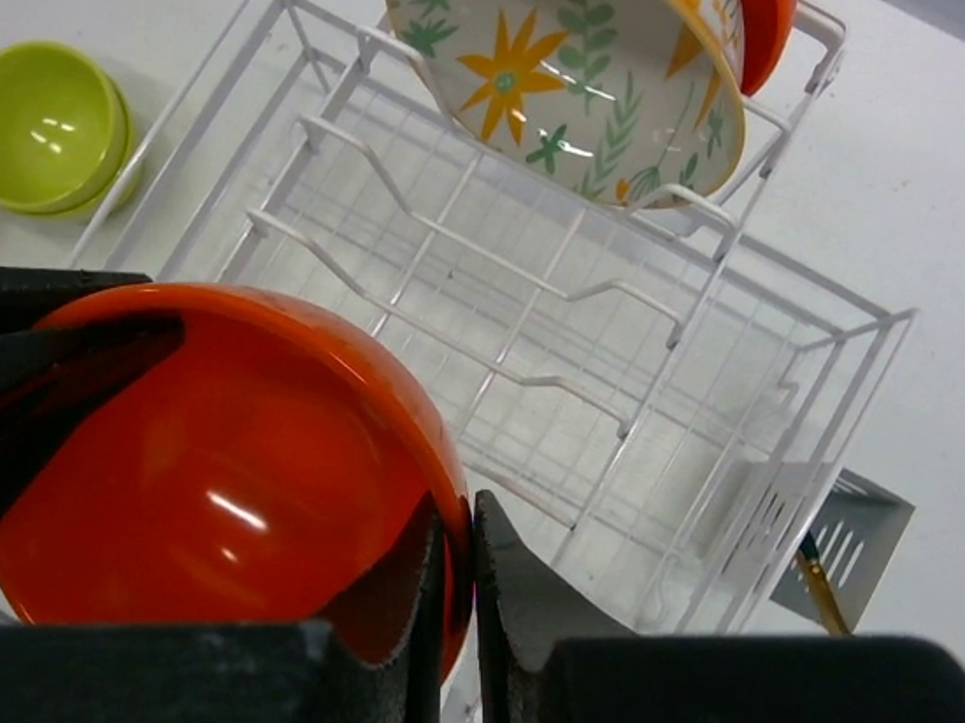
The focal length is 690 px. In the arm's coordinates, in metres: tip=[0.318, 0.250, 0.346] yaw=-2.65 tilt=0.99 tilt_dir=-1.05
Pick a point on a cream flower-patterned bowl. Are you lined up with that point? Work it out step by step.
Cream flower-patterned bowl: at (597, 78)
Spot straight below the gripper: (461, 488)
Error right in the image ≈ 0.043 m
Error up in the image ≈ 0.145 m
Image right, in the arm's axes = (cos(yaw), sin(yaw)) = (cos(-2.65), sin(-2.65)) = (-0.882, -0.472)
Image up, in the arm's axes = (-sin(yaw), cos(yaw)) = (0.472, -0.882)
Move = error right × image right + error up × image up = 0.043 × (-0.882, -0.472) + 0.145 × (0.472, -0.882) = (0.031, -0.148) m
New position = tip + move = (0.318, 0.250) + (0.031, -0.148) = (0.349, 0.102) m
Length of the move = √(0.031² + (-0.148)²) = 0.151 m
Lined up (within 0.02 m)? 0.151 ≥ 0.02, so no
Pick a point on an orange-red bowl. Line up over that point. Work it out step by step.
Orange-red bowl: at (262, 465)
Spot straight below the gripper: (461, 488)
Error right in the image ≈ -0.053 m
Error up in the image ≈ 0.005 m
Image right, in the arm's axes = (cos(yaw), sin(yaw)) = (cos(-2.65), sin(-2.65)) = (-0.882, -0.472)
Image up, in the arm's axes = (-sin(yaw), cos(yaw)) = (0.472, -0.882)
Move = error right × image right + error up × image up = -0.053 × (-0.882, -0.472) + 0.005 × (0.472, -0.882) = (0.049, 0.021) m
New position = tip + move = (0.318, 0.250) + (0.049, 0.021) = (0.367, 0.271) m
Length of the move = √(0.049² + 0.021²) = 0.053 m
Lined up to begin with (within 0.02 m)? 0.053 ≥ 0.02, so no
